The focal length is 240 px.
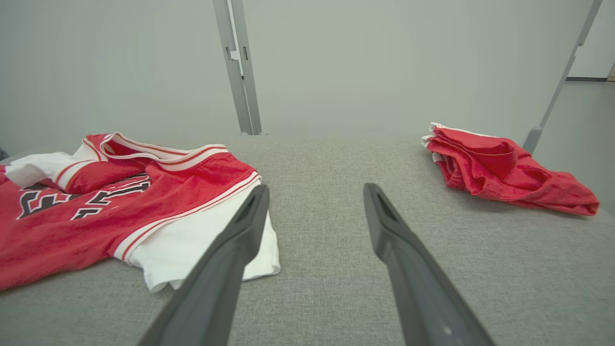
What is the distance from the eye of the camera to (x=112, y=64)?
71.7 cm

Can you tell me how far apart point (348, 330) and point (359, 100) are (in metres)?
0.694

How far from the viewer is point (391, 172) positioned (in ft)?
1.074

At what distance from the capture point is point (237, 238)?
0.263ft

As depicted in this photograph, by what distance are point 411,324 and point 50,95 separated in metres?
1.197

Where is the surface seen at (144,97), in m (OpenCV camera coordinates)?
(-0.530, -0.251, 0.772)

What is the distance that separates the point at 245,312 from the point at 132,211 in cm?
16.7

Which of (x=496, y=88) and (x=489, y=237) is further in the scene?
(x=496, y=88)

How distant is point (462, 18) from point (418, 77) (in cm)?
18.0

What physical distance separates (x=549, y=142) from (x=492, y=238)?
978 mm

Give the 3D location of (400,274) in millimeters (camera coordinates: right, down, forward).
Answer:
(28, 30, 70)

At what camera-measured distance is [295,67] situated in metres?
0.709

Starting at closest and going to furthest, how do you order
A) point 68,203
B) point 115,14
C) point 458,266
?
1. point 458,266
2. point 68,203
3. point 115,14

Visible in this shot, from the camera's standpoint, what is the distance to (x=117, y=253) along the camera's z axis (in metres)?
0.213

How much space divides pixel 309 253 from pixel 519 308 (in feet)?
0.565

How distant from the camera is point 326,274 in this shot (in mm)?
204

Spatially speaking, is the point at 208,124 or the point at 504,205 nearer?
the point at 504,205

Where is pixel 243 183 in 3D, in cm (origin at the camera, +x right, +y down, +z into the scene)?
(-7.5, 1.2, 28.8)

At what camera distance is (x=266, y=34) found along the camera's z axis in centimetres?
66.3

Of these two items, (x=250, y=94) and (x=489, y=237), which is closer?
(x=489, y=237)

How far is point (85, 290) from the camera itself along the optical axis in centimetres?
20.0

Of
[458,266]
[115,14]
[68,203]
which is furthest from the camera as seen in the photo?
[115,14]

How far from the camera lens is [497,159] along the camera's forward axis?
25.4 centimetres
